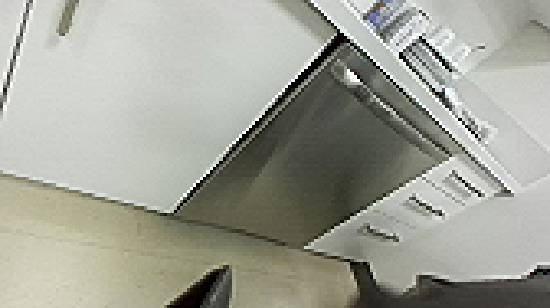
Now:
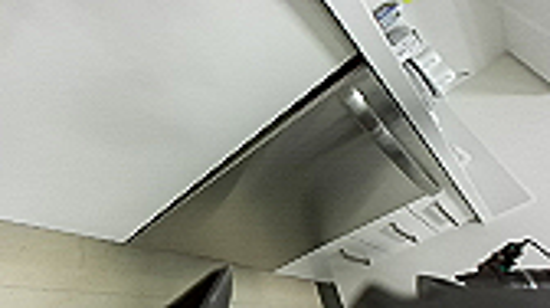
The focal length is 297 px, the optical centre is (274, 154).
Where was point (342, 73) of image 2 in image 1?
[329, 51]
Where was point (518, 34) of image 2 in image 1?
[540, 0]
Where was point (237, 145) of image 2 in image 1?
[252, 123]
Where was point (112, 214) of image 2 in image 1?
[160, 189]
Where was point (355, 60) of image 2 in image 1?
[337, 39]
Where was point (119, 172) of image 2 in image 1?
[162, 151]
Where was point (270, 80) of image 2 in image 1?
[270, 64]
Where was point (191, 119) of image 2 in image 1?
[212, 102]
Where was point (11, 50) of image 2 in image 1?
[83, 60]
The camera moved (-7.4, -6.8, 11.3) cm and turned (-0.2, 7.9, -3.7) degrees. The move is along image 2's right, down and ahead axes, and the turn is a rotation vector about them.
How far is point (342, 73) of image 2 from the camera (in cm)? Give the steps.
Same point in image 1: (329, 51)
Lens distortion: small
Corrected for the turn = (329, 51) rotated by (0.2, -7.9, 3.7) degrees = (294, 54)
Parallax in x = 294 - 342 = -48 px
Pixels from centre = 294 - 274 = 20 px
Depth = (focal length * move right - pixels from centre * move ahead) / parallax = (297 * (-7.4) - 20 * 11.3) / (-48) = (-2197.8 - 226) / (-48) = -2423.8 / (-48) = 50.5 cm
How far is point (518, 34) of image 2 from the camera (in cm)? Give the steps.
Same point in image 1: (540, 0)
Lens distortion: small
Corrected for the turn = (540, 0) rotated by (0.2, -7.9, 3.7) degrees = (482, 29)
Parallax in x = 482 - 518 = -36 px
Pixels from centre = 482 - 274 = 208 px
Depth = (focal length * move right - pixels from centre * move ahead) / parallax = (297 * (-7.4) - 208 * 11.3) / (-36) = (-2197.8 - 2350.4) / (-36) = -4548.2 / (-36) = 126.3 cm
